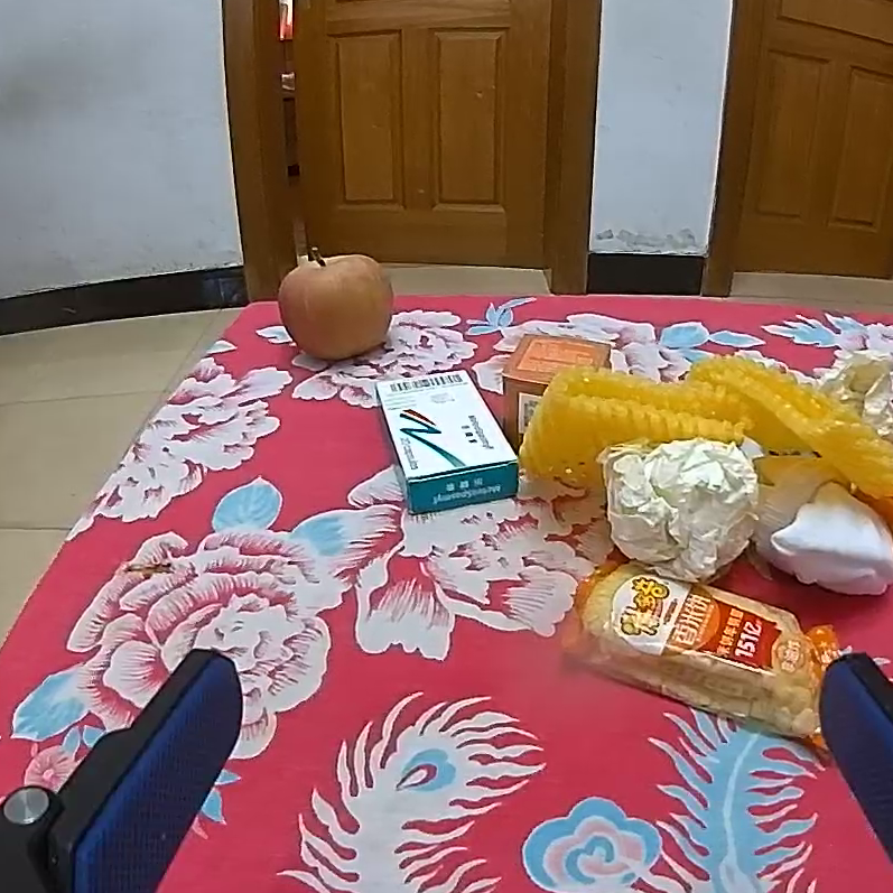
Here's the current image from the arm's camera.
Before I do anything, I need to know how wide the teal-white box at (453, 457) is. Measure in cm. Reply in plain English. A gripper closing on the teal-white box at (453, 457) needs an opening of about 4.9 cm.
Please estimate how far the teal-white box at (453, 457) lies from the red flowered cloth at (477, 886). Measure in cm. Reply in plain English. Between the teal-white box at (453, 457) and the red flowered cloth at (477, 886), the distance is 17.9 cm.
